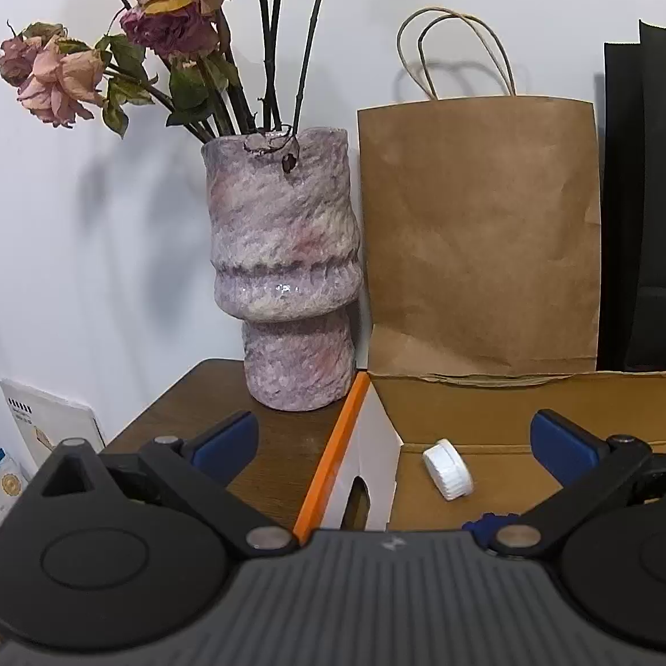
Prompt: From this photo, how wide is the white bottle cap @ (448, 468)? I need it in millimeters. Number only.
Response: 25

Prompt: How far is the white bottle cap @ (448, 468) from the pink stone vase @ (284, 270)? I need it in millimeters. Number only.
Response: 189

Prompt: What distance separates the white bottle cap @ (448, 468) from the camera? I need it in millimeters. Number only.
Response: 265

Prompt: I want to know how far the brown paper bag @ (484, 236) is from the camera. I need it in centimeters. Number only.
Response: 34.0

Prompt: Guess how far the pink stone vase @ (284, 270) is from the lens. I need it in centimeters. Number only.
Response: 32.0

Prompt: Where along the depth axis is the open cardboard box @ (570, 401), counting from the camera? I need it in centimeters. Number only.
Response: 29.2

